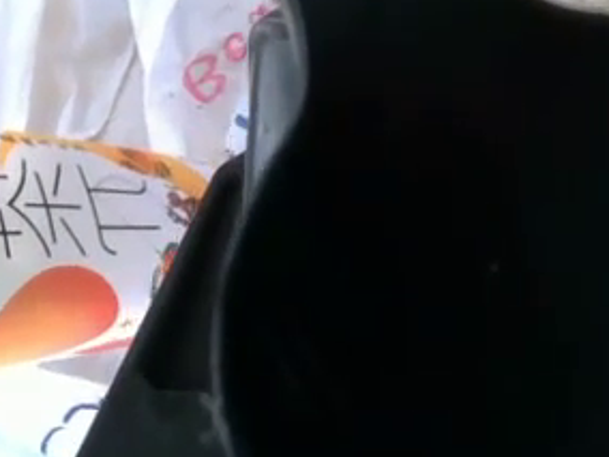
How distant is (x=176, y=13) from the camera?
276 mm

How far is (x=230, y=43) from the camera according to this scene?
0.875 feet

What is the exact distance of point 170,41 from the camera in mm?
275

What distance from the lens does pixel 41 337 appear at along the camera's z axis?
171 mm

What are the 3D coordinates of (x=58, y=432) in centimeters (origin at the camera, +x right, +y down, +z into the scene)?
(-7.4, 6.1, 21.3)

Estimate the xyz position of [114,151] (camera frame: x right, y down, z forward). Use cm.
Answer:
(-5.7, -2.3, 21.0)

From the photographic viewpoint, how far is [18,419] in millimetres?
212

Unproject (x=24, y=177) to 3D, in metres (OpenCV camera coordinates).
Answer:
(-0.069, -0.013, 0.173)

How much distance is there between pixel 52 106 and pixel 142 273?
0.13 metres

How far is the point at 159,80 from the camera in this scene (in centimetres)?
27.5

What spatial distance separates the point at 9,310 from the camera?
161 millimetres

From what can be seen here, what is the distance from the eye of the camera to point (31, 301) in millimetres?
165

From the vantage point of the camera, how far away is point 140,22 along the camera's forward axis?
28.1 cm
